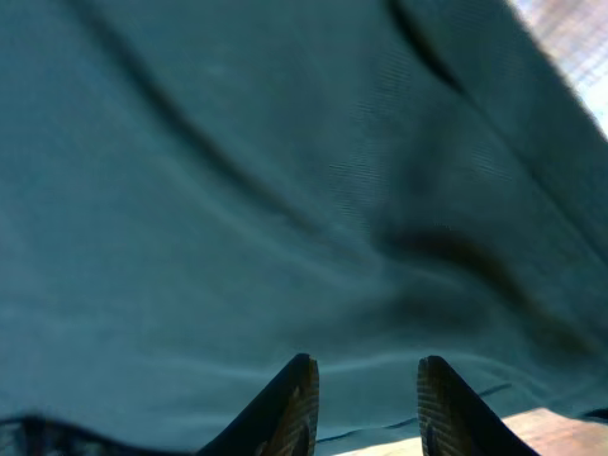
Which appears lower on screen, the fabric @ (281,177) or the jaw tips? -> The jaw tips.
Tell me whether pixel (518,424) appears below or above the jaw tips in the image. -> Below.
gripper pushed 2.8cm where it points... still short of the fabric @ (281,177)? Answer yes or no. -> Yes.
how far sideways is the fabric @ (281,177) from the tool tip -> 1.0in left.
